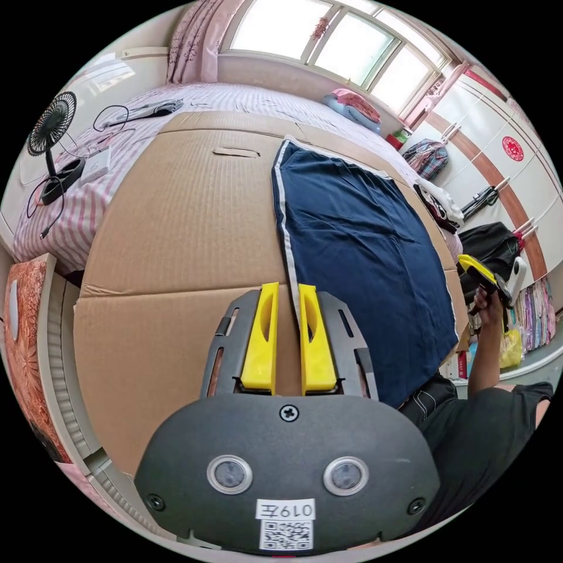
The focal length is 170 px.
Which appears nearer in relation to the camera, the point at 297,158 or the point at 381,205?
the point at 297,158

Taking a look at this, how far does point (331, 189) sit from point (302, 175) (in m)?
0.077

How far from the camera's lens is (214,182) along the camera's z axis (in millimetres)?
265

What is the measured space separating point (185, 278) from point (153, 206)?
15.9 centimetres

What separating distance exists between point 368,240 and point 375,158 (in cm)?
81.6

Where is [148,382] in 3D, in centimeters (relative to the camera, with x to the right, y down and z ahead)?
(-15.9, 11.3, 13.4)

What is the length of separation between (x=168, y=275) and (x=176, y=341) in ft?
0.282

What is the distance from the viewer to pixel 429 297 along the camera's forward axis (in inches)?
13.65

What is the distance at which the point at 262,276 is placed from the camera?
0.226 meters

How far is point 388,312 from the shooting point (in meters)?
0.273

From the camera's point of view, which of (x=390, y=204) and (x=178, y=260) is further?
(x=390, y=204)

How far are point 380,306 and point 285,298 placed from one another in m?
0.180

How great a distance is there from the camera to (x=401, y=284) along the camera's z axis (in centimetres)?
31.3

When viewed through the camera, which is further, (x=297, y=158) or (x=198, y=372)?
(x=297, y=158)

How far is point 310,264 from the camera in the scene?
0.252m

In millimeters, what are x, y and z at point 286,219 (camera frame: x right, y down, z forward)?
(5, -115, 270)

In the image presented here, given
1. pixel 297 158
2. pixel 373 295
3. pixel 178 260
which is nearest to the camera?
pixel 178 260

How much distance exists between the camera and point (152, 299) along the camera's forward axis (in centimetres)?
16.8

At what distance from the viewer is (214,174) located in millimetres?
273

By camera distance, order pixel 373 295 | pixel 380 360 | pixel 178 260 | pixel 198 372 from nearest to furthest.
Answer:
pixel 198 372 → pixel 178 260 → pixel 380 360 → pixel 373 295

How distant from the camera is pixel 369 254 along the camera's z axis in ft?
1.002

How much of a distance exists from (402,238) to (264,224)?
0.387m

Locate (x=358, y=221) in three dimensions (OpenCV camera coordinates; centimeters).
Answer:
(16.8, -14.5, 33.2)
